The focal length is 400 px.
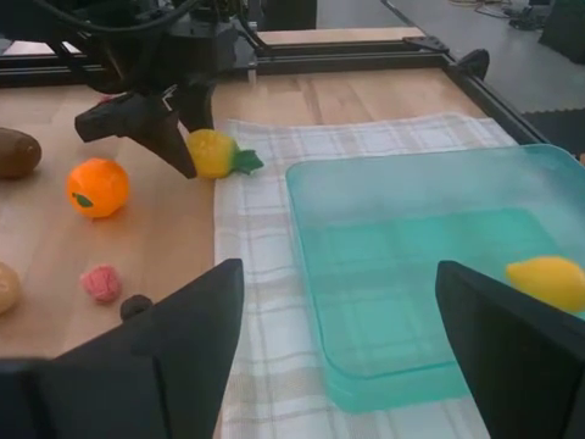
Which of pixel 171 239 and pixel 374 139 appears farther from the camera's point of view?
pixel 374 139

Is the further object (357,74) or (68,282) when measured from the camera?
(357,74)

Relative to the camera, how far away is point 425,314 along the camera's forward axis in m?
0.312

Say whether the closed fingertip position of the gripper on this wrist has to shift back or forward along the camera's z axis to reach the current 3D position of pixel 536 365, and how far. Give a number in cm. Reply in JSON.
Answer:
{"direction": "back", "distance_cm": 4.3}

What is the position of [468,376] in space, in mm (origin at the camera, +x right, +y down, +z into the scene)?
(40, 36, 89)

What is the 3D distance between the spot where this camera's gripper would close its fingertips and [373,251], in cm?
24.9

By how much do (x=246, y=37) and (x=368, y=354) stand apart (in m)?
0.511

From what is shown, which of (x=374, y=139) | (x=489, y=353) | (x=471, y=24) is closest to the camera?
(x=489, y=353)

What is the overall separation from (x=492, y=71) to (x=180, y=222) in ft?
9.617

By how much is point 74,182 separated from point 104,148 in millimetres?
125

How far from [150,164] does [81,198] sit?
0.345 feet

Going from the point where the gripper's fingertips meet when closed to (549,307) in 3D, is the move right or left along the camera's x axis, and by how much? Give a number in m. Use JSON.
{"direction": "right", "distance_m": 0.036}

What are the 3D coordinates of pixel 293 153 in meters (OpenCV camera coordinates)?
(0.001, -0.076, 0.449)

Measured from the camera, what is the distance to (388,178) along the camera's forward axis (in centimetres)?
34.9

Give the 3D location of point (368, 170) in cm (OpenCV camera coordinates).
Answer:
(6.6, -4.3, 33.9)

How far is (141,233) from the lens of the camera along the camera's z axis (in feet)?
1.197

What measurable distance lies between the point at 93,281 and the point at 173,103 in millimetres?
168

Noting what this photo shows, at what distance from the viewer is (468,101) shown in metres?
0.555

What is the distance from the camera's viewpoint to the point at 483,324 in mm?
82

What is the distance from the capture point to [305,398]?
259 mm

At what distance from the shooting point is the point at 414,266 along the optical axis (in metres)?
0.345

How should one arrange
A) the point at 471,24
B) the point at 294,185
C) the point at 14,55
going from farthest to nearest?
the point at 471,24
the point at 14,55
the point at 294,185

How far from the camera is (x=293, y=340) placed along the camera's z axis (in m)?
0.293

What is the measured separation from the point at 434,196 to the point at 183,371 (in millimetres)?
346

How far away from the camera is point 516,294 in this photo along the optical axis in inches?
3.21

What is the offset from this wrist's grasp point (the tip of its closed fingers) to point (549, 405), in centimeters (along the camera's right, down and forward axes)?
(2.9, 1.3, -4.5)

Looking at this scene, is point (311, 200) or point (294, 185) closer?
point (294, 185)
